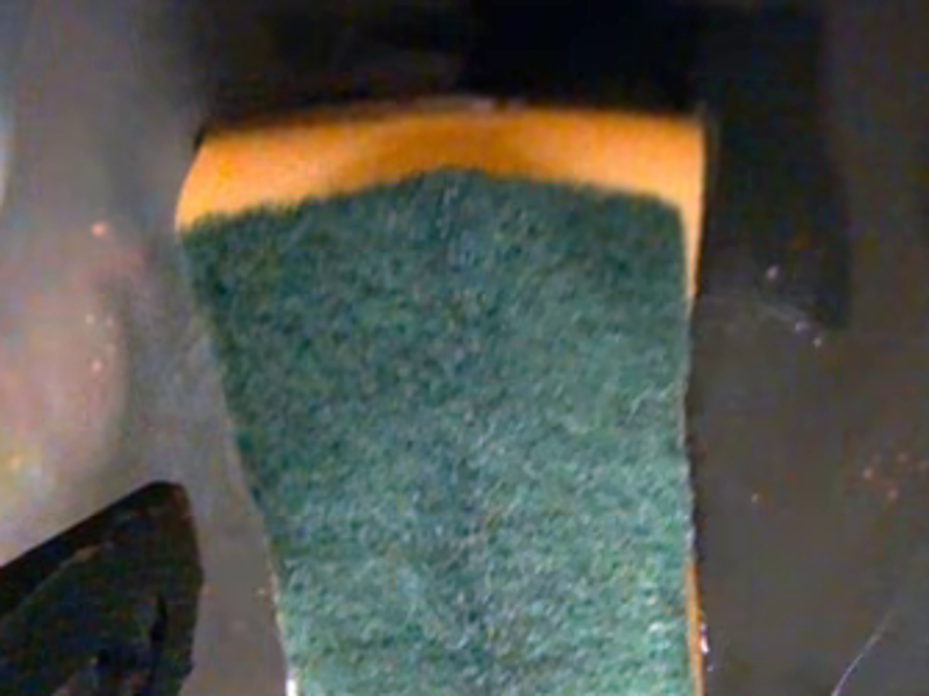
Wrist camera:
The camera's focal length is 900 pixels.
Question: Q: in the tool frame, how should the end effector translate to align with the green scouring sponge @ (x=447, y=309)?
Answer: 1.3 centimeters left, 2.3 centimeters up

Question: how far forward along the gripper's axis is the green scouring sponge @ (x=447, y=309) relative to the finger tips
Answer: 0.9 centimeters

